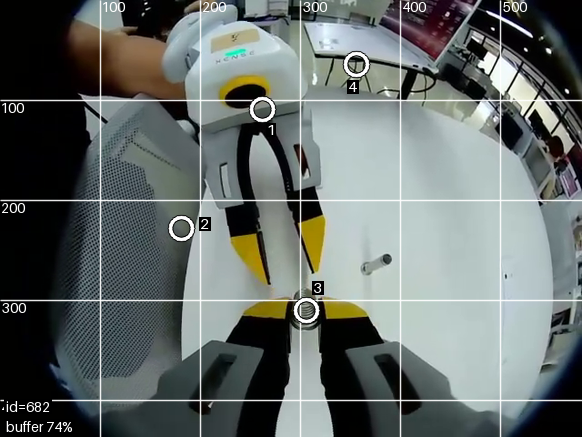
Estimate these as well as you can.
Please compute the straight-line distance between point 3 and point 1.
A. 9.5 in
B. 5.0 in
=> B.
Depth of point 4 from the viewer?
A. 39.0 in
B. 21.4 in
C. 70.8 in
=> B.
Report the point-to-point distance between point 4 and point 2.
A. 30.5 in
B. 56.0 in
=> A.
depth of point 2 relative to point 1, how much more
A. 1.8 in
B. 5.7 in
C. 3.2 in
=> B.
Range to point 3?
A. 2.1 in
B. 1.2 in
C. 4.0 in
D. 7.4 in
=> C.
